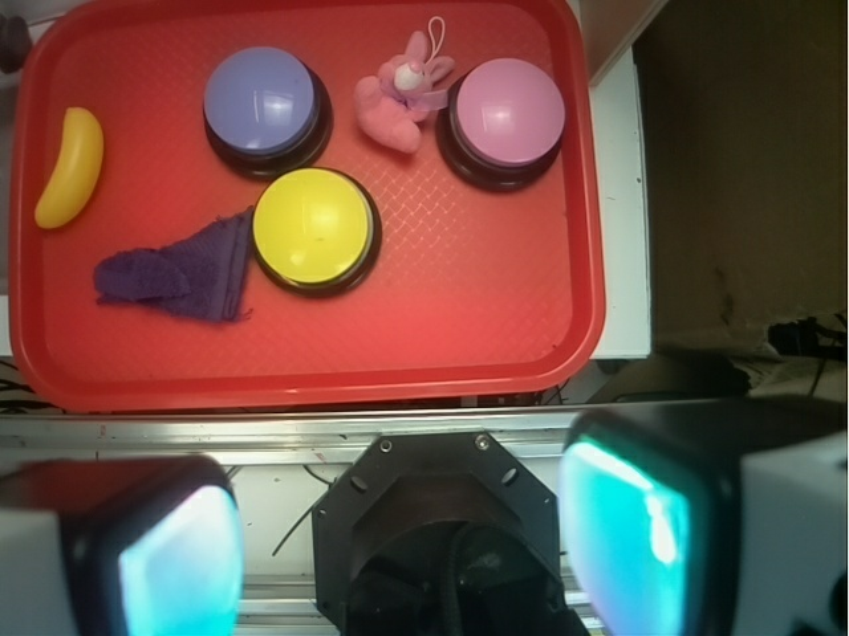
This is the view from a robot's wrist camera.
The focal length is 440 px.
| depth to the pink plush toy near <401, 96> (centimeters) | 27 |
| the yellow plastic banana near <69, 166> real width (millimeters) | 28 |
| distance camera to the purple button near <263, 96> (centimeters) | 26 |
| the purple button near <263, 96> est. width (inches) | 3 |
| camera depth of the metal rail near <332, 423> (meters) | 0.28 |
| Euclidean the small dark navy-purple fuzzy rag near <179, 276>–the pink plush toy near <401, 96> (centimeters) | 18 |
